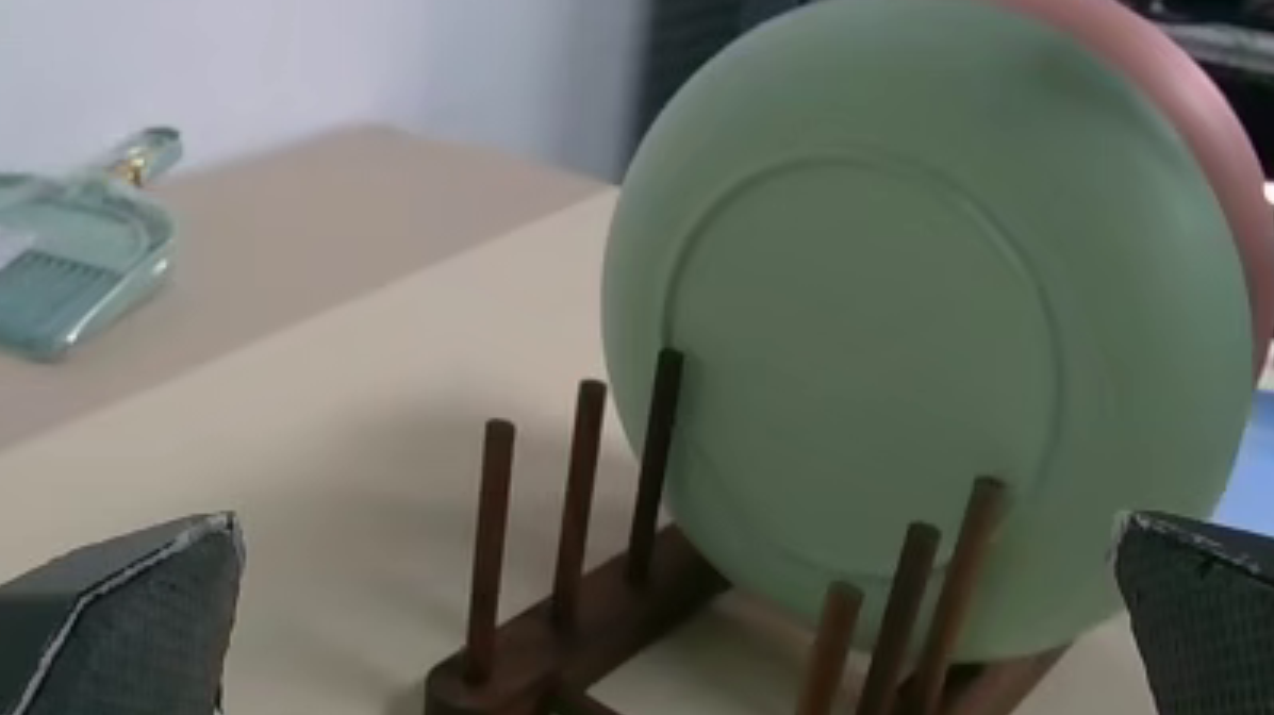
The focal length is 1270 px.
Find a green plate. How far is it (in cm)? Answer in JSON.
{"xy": [927, 250], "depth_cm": 31.0}
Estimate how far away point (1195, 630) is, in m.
0.090
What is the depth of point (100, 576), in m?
0.079
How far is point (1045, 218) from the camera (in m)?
0.290
